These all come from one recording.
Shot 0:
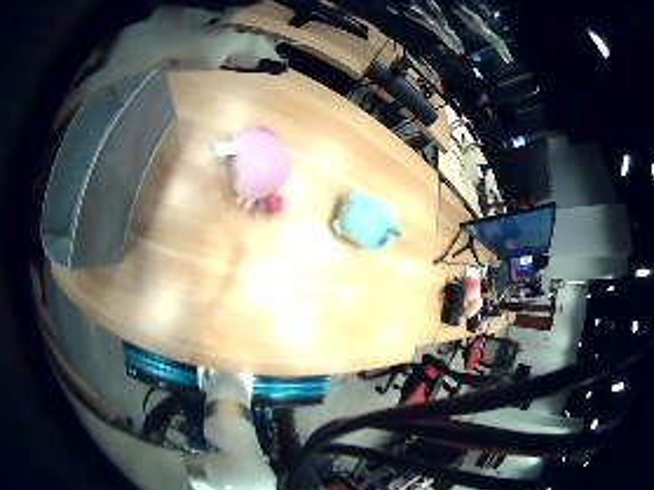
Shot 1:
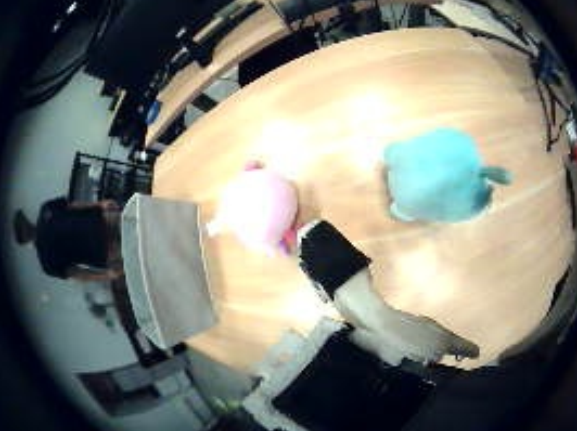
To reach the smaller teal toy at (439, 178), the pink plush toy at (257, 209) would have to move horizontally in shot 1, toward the right.
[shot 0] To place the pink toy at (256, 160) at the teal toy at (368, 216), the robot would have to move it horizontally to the right in the image.
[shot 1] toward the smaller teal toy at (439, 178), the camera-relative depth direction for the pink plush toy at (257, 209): closer
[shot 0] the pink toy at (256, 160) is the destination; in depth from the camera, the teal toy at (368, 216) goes closer
